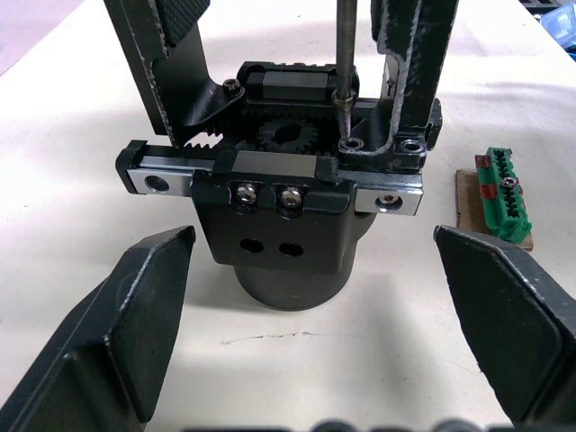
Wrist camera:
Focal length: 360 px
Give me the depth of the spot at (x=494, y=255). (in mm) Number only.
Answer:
74
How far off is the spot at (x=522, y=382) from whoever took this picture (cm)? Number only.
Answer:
6.6
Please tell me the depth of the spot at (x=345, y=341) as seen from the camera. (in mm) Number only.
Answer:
114
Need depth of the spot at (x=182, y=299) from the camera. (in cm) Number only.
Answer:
8.9
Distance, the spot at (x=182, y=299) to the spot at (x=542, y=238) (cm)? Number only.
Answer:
13.9
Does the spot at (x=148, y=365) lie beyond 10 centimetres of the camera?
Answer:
No
